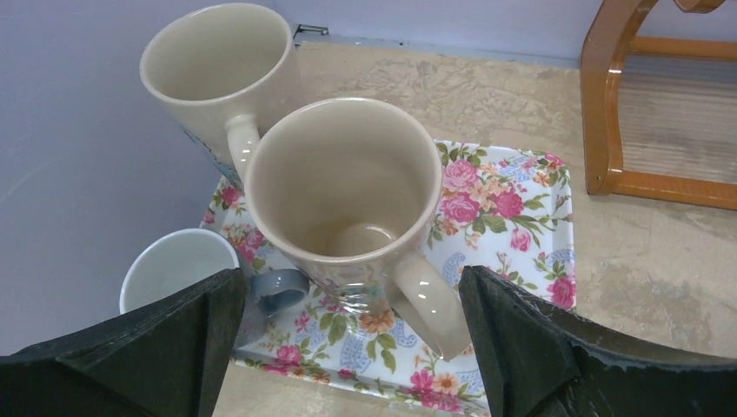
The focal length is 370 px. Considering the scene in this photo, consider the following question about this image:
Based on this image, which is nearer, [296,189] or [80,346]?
[80,346]

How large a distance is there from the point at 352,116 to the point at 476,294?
115mm

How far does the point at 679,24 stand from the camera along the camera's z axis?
1.180 ft

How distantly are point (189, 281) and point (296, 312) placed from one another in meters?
0.081

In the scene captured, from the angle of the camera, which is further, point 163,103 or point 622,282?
point 622,282

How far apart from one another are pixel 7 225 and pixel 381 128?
0.739 ft

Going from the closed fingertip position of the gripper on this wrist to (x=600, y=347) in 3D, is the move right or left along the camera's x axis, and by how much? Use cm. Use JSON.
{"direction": "right", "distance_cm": 5.0}

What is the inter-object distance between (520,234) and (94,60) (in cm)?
33.3

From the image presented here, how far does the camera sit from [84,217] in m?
0.260

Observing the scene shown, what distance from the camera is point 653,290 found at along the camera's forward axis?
27.4 cm

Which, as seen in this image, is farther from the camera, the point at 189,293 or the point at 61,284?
the point at 61,284

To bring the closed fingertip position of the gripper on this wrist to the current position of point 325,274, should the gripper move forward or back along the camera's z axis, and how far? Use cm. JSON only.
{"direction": "forward", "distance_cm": 2.1}

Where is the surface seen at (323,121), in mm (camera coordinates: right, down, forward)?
(-27, -48, 200)

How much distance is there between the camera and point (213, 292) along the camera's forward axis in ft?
0.390

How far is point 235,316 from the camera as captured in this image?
0.454 ft

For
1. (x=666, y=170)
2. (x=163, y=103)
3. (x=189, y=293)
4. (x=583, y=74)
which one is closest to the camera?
(x=189, y=293)

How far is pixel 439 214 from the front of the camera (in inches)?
12.36

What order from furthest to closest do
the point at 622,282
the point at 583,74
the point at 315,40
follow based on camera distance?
the point at 315,40 → the point at 583,74 → the point at 622,282

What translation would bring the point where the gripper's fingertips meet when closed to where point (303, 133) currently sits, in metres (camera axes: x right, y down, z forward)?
(-0.030, -0.067, 0.051)

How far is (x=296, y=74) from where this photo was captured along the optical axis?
0.236m

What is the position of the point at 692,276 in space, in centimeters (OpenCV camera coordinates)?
(23.8, 4.8, 27.6)

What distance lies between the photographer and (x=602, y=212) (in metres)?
0.306

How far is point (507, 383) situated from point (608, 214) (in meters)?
0.260

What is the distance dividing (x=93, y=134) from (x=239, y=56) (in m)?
0.115

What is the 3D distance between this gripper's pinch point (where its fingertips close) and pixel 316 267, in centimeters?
2.2

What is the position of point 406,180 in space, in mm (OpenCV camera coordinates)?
(19, -19, 223)

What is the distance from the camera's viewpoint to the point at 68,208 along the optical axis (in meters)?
0.248
